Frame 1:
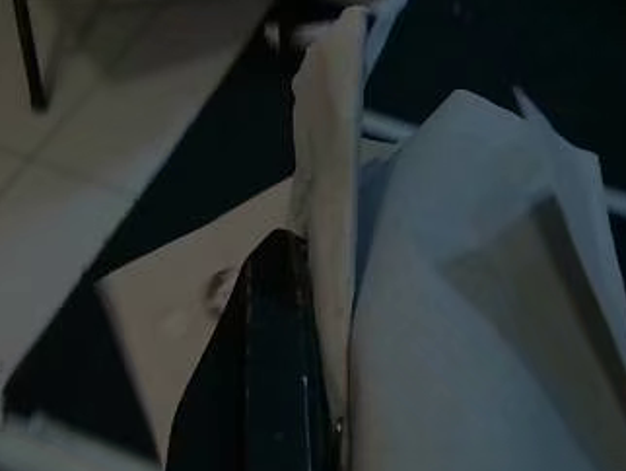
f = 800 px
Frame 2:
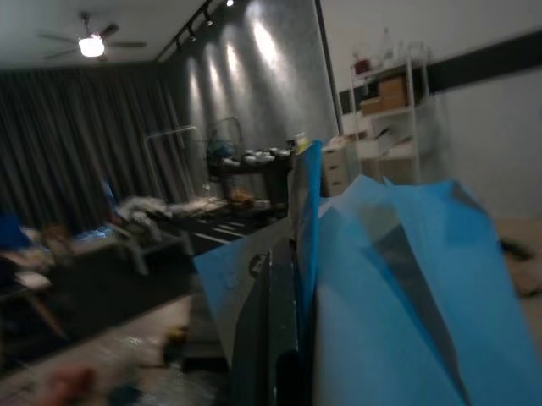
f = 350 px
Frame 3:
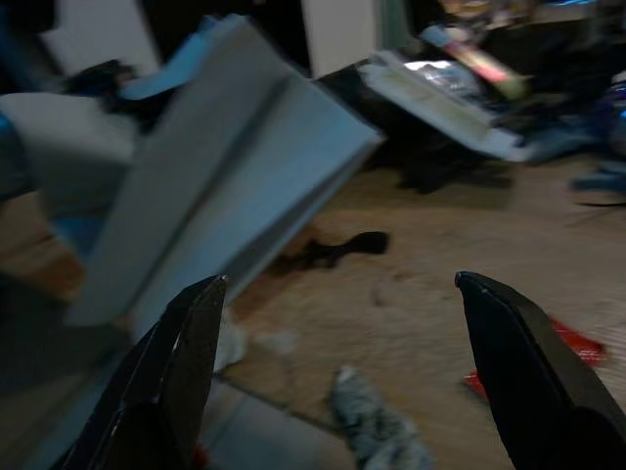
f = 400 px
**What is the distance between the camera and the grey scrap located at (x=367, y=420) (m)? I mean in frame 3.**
0.192 meters

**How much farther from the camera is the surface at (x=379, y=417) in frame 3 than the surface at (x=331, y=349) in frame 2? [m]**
0.118 meters

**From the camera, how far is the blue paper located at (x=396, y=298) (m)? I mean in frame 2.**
0.093 meters

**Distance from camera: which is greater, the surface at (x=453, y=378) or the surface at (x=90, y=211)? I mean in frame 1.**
The surface at (x=90, y=211)

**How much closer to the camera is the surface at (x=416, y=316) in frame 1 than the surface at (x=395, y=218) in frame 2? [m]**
0.023 meters

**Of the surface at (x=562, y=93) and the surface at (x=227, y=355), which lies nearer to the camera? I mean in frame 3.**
The surface at (x=227, y=355)

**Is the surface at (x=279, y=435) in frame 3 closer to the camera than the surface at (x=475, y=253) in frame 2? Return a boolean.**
False

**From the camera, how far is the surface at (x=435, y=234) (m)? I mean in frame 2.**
0.114 meters

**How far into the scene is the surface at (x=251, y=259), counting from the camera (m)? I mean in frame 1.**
0.086 meters

